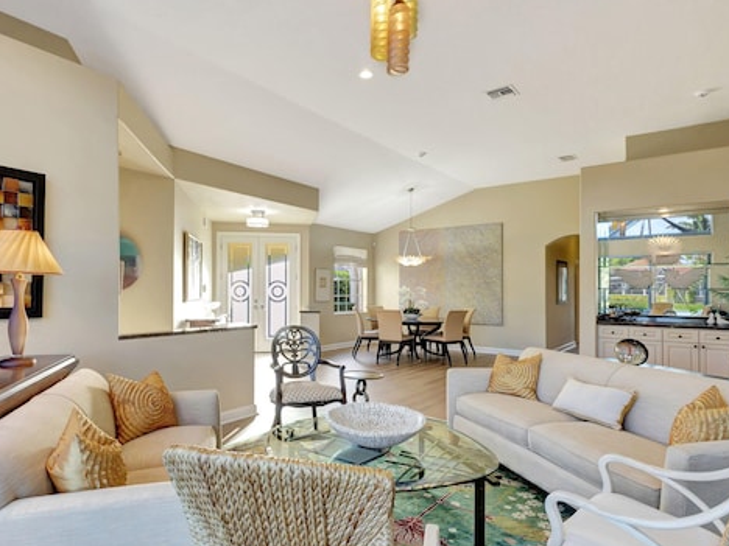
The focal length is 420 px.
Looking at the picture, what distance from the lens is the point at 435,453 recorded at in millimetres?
2216

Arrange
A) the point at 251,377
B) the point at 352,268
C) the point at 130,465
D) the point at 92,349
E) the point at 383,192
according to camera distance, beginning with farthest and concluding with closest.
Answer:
the point at 352,268, the point at 383,192, the point at 251,377, the point at 92,349, the point at 130,465

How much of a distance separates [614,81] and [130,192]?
195 inches

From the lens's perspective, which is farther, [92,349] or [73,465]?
[92,349]

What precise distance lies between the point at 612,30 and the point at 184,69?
3366mm

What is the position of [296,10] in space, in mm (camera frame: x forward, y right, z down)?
(2867, -480, -1803)

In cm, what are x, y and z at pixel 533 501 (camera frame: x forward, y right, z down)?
(258, 97, 135)

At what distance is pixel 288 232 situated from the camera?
7.89m

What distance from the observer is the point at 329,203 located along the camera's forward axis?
7438 millimetres

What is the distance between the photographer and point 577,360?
10.7 feet

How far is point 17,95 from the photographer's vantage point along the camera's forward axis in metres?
2.52

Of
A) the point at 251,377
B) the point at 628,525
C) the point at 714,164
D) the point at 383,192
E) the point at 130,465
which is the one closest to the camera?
the point at 628,525

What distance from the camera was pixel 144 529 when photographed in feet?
3.66

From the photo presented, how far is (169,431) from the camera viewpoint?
226cm

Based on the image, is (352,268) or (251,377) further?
(352,268)

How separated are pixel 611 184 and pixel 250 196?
4.65 metres

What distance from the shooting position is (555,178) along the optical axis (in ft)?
26.5

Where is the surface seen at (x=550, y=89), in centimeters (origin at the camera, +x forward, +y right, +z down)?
(432, 178, -179)

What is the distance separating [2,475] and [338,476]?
99 centimetres

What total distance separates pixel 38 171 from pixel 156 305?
2.14m

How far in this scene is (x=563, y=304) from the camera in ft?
30.4

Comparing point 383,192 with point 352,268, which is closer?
point 383,192

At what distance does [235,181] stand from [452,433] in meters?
4.30
